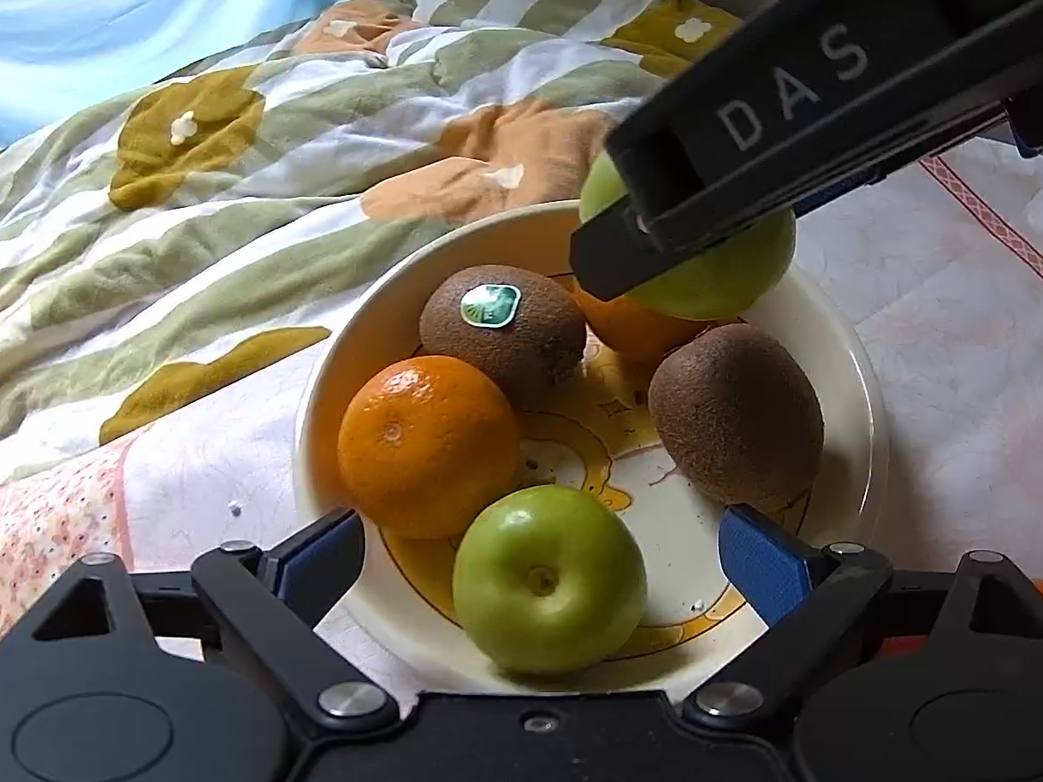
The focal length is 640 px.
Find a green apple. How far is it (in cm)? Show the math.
Position in the image: (548, 583)
Opposite edges: (453, 579), (645, 579)
Apparent span = 645 − 453 = 192 px
Real span ≈ 5.1 cm
Depth = focal length × real span / apparent span = 640 × 5.1 / 192 = 17.0 cm
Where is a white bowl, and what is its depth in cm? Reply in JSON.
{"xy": [591, 440], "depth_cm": 22.9}
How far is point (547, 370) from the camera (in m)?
0.22
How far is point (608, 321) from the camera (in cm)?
22.4
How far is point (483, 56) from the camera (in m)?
0.72
